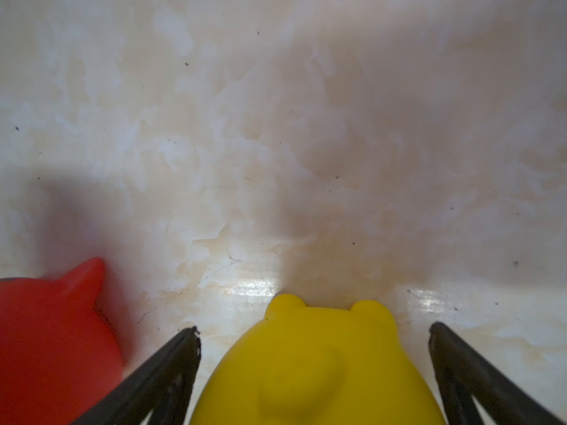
Am I, at my fingertips, closer than 5.4 cm to the red piggy bank?
A. Yes
B. No
B
